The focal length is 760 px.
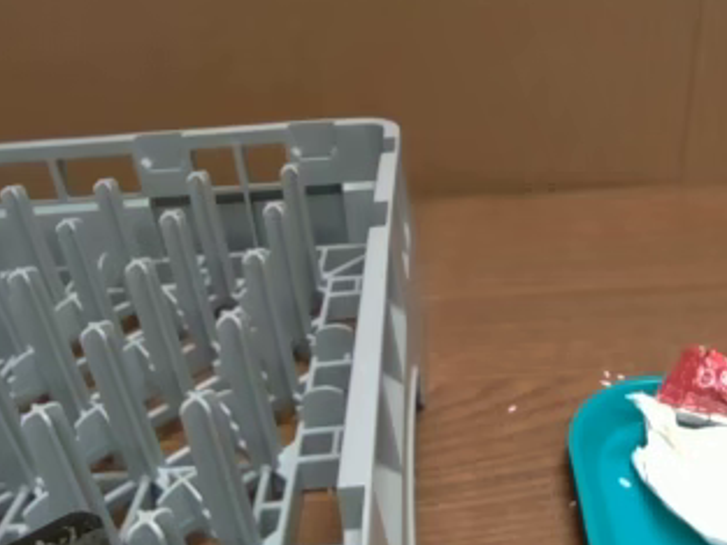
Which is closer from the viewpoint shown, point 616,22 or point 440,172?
point 616,22

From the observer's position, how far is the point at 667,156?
1.915 ft

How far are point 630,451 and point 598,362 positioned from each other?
78 mm

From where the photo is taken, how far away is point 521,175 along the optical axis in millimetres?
608

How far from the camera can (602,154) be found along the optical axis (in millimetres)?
590

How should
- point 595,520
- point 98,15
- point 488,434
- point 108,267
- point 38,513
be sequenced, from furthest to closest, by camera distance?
point 98,15 > point 108,267 > point 488,434 > point 38,513 > point 595,520

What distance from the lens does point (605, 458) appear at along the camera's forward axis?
0.329m

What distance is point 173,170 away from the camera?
40.7cm

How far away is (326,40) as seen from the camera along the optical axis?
0.576 metres

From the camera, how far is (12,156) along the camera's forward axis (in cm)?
43.2

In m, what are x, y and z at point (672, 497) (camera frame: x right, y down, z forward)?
(0.123, 0.090, 0.285)

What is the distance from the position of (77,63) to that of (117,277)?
0.881 ft

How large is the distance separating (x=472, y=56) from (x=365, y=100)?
0.293 ft

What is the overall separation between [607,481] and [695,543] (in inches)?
1.82

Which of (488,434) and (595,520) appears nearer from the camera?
(595,520)

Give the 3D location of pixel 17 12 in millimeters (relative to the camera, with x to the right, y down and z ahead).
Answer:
(-250, -191, 599)

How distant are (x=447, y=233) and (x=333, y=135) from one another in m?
0.203

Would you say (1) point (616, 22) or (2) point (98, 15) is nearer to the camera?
(1) point (616, 22)

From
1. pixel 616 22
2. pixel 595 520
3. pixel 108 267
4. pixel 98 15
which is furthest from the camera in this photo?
pixel 98 15

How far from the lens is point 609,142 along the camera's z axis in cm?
58.4

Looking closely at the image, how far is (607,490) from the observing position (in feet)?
1.026

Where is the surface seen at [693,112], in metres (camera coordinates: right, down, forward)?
(0.259, -0.126, 0.564)

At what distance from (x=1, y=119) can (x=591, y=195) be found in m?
0.472
